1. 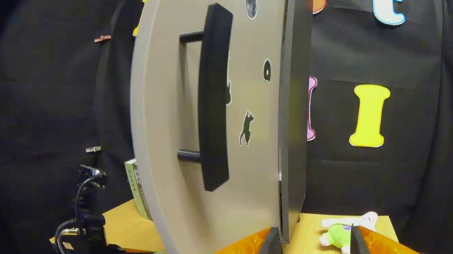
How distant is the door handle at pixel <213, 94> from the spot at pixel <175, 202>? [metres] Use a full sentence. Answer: Between the spot at pixel <175, 202> and the door handle at pixel <213, 94>, the distance is 0.090 meters.
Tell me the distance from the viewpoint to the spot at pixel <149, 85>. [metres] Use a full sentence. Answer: The spot at pixel <149, 85> lies at roughly 0.130 meters from the camera.
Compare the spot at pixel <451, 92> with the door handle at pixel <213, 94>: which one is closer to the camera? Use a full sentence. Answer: Depth-wise, of the spot at pixel <451, 92> and the door handle at pixel <213, 94>, the nearer is the door handle at pixel <213, 94>.
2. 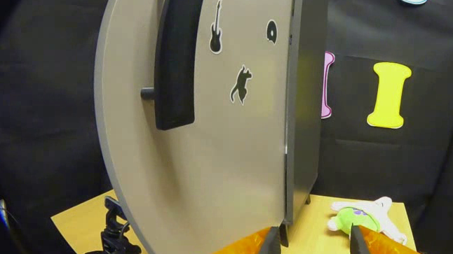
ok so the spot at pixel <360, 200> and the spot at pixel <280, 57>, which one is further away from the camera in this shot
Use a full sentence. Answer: Out of the spot at pixel <360, 200> and the spot at pixel <280, 57>, the one further from the camera is the spot at pixel <360, 200>.
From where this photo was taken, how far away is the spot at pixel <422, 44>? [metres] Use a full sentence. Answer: The camera's distance to the spot at pixel <422, 44> comes out to 0.595 meters.
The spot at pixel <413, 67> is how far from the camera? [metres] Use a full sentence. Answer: The picture puts the spot at pixel <413, 67> at a depth of 0.639 meters.
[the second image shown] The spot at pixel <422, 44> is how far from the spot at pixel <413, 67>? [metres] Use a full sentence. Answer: The Euclidean distance from the spot at pixel <413, 67> to the spot at pixel <422, 44> measures 0.129 meters.
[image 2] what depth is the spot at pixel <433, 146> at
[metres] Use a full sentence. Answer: Looking through the camera, the spot at pixel <433, 146> is about 0.659 meters away.
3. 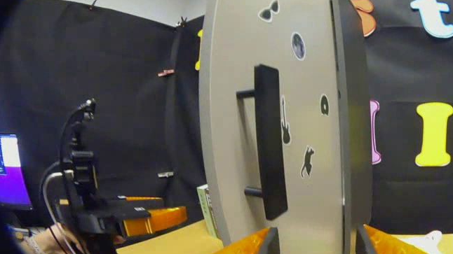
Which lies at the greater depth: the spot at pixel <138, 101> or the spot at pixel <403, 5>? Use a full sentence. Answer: As for the spot at pixel <138, 101> and the spot at pixel <403, 5>, the farther away is the spot at pixel <138, 101>.
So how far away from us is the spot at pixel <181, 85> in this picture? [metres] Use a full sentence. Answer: Seen from the camera, the spot at pixel <181, 85> lies at a depth of 1.271 meters.
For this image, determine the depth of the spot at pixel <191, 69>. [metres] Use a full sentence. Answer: The camera's distance to the spot at pixel <191, 69> comes out to 1.234 meters.
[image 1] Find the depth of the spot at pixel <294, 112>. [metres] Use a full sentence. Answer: The distance between the lens and the spot at pixel <294, 112> is 0.492 meters.
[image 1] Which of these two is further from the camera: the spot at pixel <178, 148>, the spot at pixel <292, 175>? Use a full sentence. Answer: Of the spot at pixel <178, 148> and the spot at pixel <292, 175>, the one farther from the camera is the spot at pixel <292, 175>.
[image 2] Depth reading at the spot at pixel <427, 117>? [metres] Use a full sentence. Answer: The spot at pixel <427, 117> appears at a camera distance of 0.649 meters.
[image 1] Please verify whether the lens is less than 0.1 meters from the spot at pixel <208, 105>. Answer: Nope.
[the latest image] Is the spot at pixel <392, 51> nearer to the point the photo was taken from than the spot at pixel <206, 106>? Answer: Nope.
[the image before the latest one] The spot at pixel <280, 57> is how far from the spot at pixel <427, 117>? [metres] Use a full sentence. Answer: The distance separating the spot at pixel <427, 117> and the spot at pixel <280, 57> is roughly 0.789 meters.
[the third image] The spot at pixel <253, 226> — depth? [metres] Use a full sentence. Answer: The spot at pixel <253, 226> sits 0.194 meters from the camera.
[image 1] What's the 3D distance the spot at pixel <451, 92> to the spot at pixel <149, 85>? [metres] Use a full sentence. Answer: The spot at pixel <451, 92> and the spot at pixel <149, 85> sit about 1.068 meters from each other.
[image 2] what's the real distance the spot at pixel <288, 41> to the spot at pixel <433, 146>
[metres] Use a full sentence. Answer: The segment joining the spot at pixel <288, 41> and the spot at pixel <433, 146> has a length of 0.863 meters.
